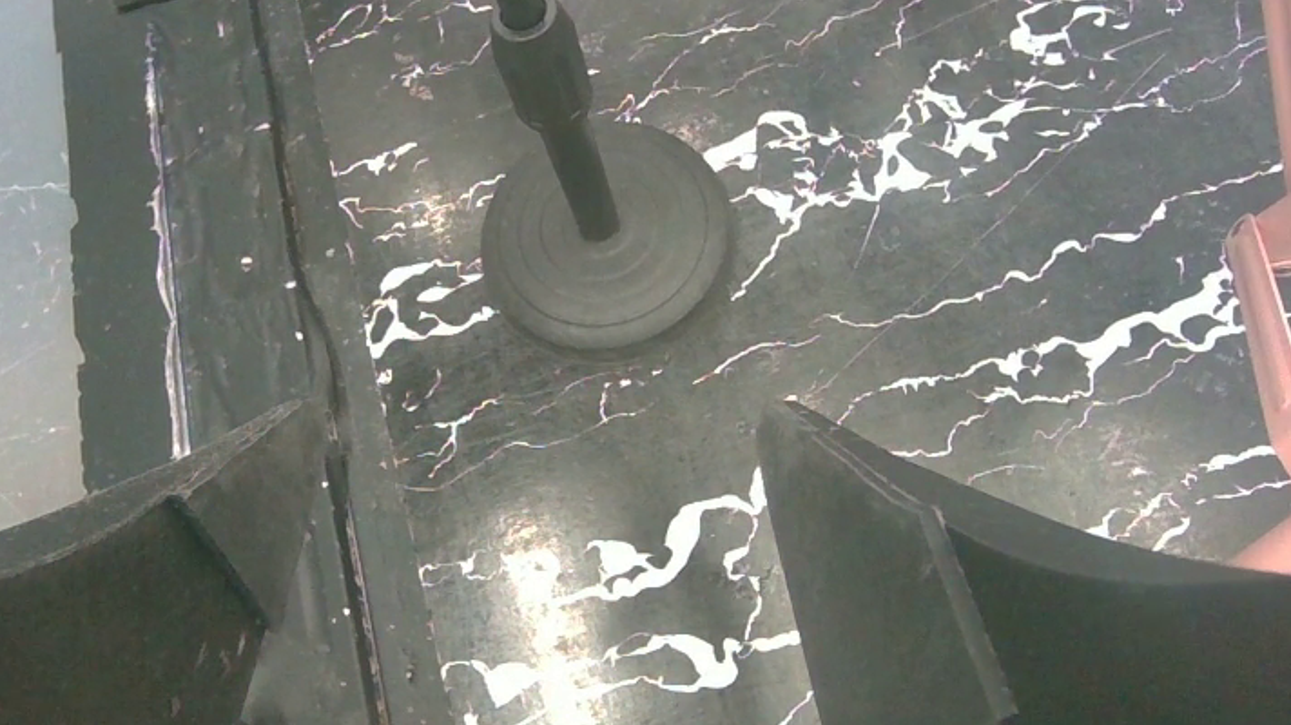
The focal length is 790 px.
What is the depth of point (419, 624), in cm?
31.2
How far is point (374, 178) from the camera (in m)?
0.385
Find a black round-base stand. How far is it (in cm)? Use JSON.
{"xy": [593, 294], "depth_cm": 32.4}
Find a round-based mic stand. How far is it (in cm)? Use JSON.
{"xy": [608, 212], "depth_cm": 30.9}
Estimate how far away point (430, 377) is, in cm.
34.5
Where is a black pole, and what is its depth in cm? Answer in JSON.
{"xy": [539, 58], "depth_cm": 21.3}
